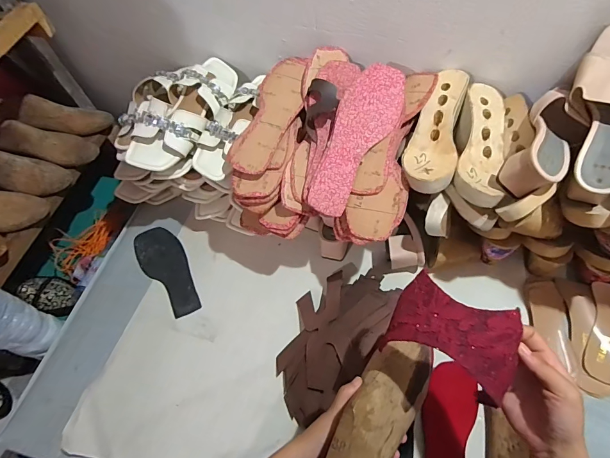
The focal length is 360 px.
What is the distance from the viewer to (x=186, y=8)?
66.1 cm

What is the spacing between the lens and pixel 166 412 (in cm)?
58.1

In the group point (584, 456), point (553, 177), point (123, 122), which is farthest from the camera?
point (123, 122)

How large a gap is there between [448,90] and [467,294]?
0.35 m

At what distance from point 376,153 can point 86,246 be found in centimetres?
75.0

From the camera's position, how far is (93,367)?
2.083ft

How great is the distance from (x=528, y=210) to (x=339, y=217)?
26.3cm

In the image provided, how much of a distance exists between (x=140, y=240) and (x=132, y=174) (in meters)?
0.13

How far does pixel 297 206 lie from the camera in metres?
0.56

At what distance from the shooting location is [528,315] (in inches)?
22.85

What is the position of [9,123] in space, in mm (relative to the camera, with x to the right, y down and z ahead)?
(-595, -213, 783)

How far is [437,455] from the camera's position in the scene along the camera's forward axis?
1.637ft

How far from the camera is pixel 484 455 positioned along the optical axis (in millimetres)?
499

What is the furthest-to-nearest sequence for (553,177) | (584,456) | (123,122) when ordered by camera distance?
(123,122), (553,177), (584,456)

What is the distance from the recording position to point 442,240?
2.022 feet

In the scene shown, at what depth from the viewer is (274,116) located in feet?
1.93

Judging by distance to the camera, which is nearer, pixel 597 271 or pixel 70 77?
pixel 597 271

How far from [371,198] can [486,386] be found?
29.1cm

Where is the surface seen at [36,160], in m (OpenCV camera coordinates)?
(-0.545, -0.140, 0.786)

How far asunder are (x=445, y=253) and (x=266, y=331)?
338 millimetres

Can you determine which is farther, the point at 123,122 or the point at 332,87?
the point at 123,122

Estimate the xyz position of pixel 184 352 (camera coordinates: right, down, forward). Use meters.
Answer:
(-0.200, 0.208, 0.628)
